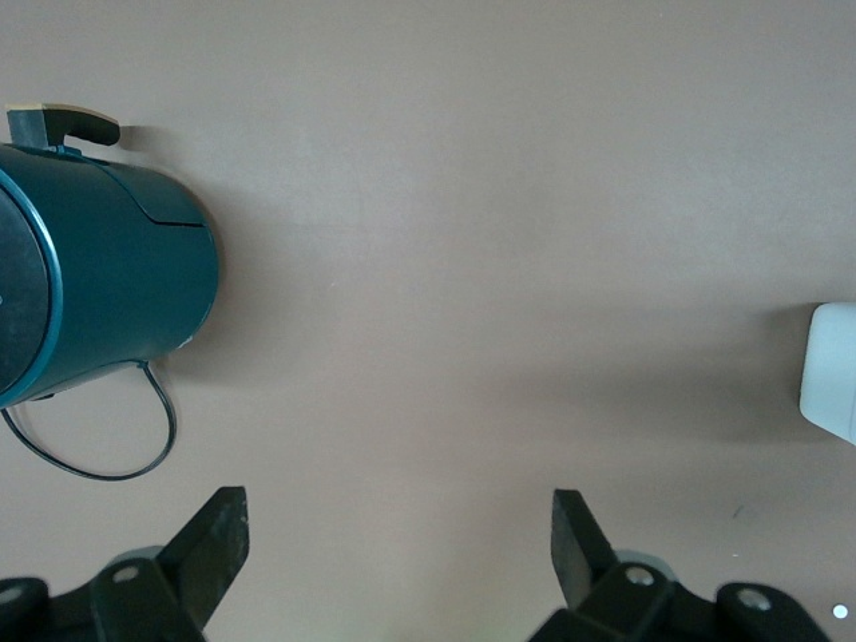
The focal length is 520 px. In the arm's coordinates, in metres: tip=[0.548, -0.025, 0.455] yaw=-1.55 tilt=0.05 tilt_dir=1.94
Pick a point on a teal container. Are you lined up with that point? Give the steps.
Teal container: pixel (109, 254)
Spot straight below the gripper: (443, 337)
Offset right in the image: about -0.276 m
Offset up in the image: about 0.099 m
Image right, in the arm's axes = (cos(yaw), sin(yaw)) = (cos(-1.55), sin(-1.55)) = (0.021, -1.000)
Image up, in the arm's axes = (-sin(yaw), cos(yaw)) = (1.000, 0.021)
Move = offset right * image right + offset up * image up = -0.276 * (0.021, -1.000) + 0.099 * (1.000, 0.021) = (0.093, 0.278) m
Goal = tip + move = (0.548, -0.025) + (0.093, 0.278) = (0.641, 0.253) m
Distance to move = sqrt(0.093^2 + 0.278^2) = 0.293 m
Lined up (within 0.02 m)? 0.293 >= 0.02, so no
